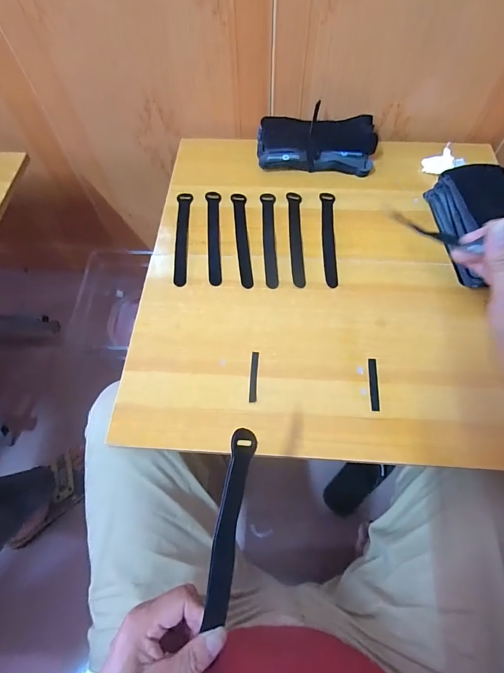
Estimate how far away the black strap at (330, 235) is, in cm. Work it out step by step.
Edges: (327, 193), (330, 288)
Physical size ≈ 15.3 cm
Apparent size = sqrt((330 - 327)^2 + (288 - 193)^2) = 95 px
Focal length ≈ 350 px
Depth = focal length * physical size / apparent size = 350 * 15.3 / 95 = 56.4 cm
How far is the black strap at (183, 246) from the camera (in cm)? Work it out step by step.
Edges: (185, 193), (180, 287)
Physical size ≈ 15.5 cm
Apparent size = sqrt((185 - 180)^2 + (287 - 193)^2) = 94 px
Depth = focal length * physical size / apparent size = 350 * 15.5 / 94 = 57.7 cm
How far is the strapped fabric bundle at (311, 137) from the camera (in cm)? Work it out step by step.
Edges: (257, 132), (378, 142)
Physical size ≈ 22.0 cm
Apparent size = sqrt((378 - 257)^2 + (142 - 132)^2) = 121 px
Depth = focal length * physical size / apparent size = 350 * 22.0 / 121 = 63.6 cm
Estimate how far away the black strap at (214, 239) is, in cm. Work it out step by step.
Edges: (213, 192), (213, 286)
Physical size ≈ 15.6 cm
Apparent size = 286 - 192 = 94 px
Depth = focal length * physical size / apparent size = 350 * 15.6 / 94 = 58.1 cm
